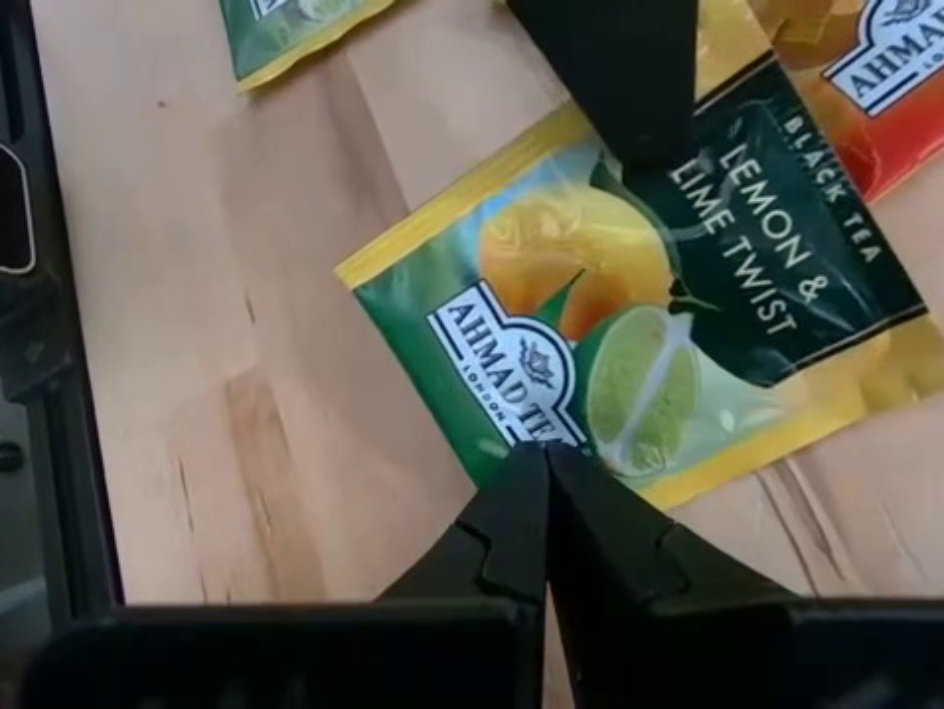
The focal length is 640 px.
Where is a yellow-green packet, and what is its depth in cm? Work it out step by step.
Pixel: (658, 316)
Opposite edges: (441, 426), (849, 181)
Span in the image = √((849 - 441)² + (426 - 181)²) = 476 px
Actual span ≈ 8.0 cm
Distance from the camera = focal length · actual span / span in the image = 640 · 8.0 / 476 = 10.8 cm
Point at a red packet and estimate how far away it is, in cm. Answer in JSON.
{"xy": [907, 68], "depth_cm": 10.3}
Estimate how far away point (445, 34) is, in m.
0.146
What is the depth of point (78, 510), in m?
0.151
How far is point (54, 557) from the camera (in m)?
0.151
